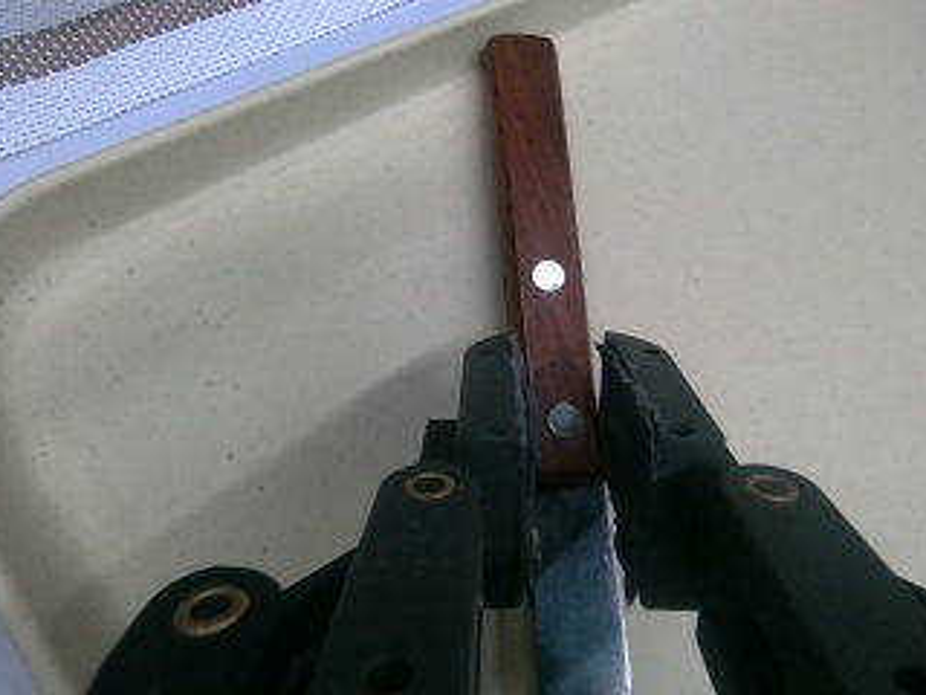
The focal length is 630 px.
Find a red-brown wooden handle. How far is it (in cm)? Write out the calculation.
Position in the image: (545, 314)
Edges: (508, 263), (577, 255)
Size in pixels = √((577 − 508)² + (263 − 255)²) = 69 px
Real size ≈ 1.1 cm
Distance from the camera = focal length × real size ÷ size in pixels = 630 × 1.1 ÷ 69 = 10.0 cm
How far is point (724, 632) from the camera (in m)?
0.067
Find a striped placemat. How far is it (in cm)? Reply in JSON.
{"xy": [13, 70], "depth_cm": 12.3}
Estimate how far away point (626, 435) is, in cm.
8.3
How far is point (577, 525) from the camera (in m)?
0.091
